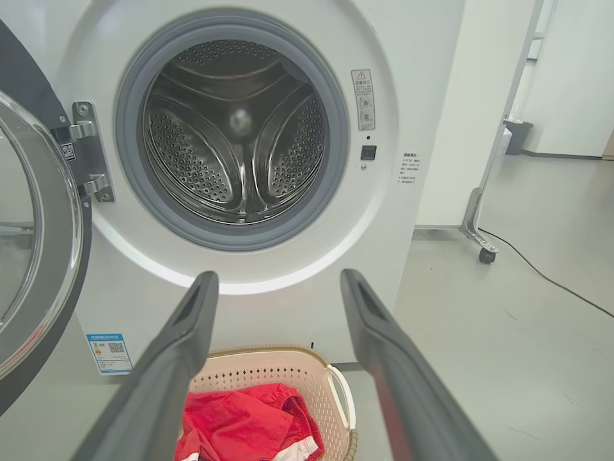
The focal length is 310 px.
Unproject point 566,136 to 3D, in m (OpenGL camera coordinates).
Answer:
(2.333, 0.844, -2.999)

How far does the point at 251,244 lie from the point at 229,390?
263 mm

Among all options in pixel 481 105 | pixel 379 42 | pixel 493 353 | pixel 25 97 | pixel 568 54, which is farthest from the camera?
pixel 568 54

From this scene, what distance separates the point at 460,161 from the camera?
121.7 centimetres

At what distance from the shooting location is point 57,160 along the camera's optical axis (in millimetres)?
273

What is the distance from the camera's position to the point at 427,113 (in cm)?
46.7

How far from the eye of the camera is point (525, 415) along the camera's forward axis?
63.9cm

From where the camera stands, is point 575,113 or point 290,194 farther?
point 575,113

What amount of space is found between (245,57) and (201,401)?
548 mm

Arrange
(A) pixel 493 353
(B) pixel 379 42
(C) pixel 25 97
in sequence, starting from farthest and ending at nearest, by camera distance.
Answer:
1. (A) pixel 493 353
2. (B) pixel 379 42
3. (C) pixel 25 97

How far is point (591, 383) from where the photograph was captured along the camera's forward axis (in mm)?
718

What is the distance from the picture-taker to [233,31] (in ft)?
1.298

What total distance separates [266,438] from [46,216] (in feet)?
1.419

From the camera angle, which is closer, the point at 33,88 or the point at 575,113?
the point at 33,88

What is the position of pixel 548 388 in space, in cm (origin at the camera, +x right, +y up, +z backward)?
(53.1, -34.7, -70.1)

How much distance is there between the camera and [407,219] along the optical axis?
536 millimetres

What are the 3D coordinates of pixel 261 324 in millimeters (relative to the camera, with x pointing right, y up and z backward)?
(-91, -189, -610)

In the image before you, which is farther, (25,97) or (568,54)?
(568,54)

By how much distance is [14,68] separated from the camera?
0.908 feet

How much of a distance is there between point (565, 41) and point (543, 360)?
306.2 centimetres

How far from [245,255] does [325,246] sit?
5.50 inches

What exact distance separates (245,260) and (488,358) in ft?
2.141

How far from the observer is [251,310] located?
1.920 feet
